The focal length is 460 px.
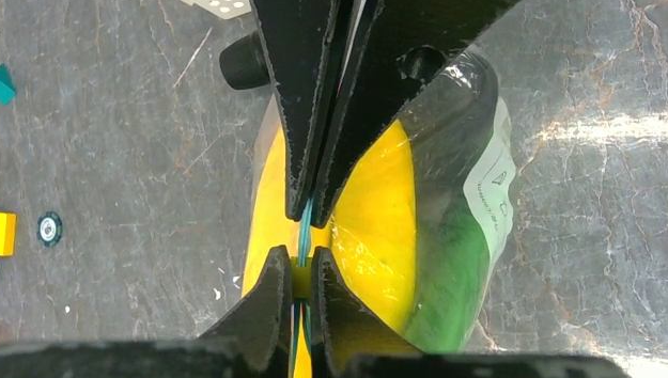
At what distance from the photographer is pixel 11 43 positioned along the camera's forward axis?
0.552 metres

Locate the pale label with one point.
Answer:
(487, 183)

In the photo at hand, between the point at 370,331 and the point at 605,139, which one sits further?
the point at 605,139

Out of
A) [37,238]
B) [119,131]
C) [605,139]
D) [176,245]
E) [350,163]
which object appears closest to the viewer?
[350,163]

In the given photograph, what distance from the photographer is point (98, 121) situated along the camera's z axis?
19.30 inches

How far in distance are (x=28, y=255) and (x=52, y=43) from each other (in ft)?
0.825

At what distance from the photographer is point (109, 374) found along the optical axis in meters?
0.031

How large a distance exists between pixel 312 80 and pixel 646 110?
0.991ft

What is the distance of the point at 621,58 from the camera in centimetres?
32.2

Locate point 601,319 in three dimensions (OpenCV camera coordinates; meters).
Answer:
(0.179, 0.088, 0.315)

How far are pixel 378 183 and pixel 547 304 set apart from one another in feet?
0.716

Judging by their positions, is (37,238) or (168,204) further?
(37,238)

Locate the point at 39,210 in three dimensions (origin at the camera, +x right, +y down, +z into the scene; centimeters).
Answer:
(-34.4, 2.5, 51.7)

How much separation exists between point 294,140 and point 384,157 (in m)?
0.067

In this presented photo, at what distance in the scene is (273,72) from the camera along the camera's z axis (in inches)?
3.96

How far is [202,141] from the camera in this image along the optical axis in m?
0.439

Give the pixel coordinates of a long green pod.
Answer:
(456, 263)

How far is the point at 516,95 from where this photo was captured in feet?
1.127

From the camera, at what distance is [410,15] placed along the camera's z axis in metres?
0.077
